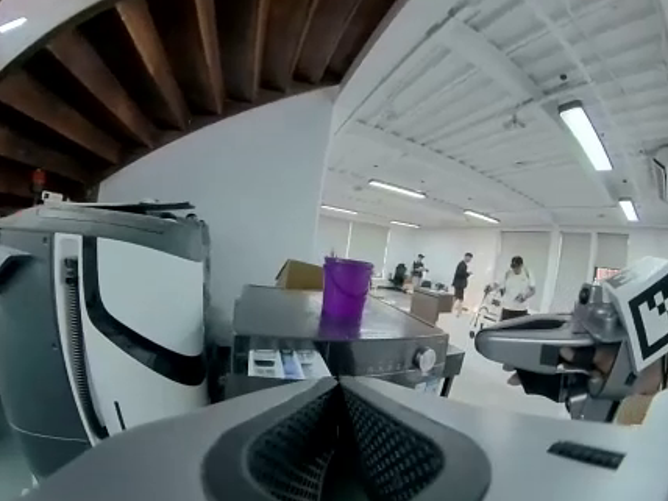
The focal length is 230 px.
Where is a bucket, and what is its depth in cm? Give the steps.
Location: (345, 278)
Edges: (324, 287), (365, 293)
Apparent size = sqrt((365 - 324)^2 + (293 - 287)^2) = 41 px
True size: about 13.0 cm
Depth = focal length * true size / apparent size = 230 * 13.0 / 41 = 72.9 cm
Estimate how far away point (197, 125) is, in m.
1.49
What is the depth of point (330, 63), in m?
1.61
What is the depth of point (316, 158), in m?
1.92
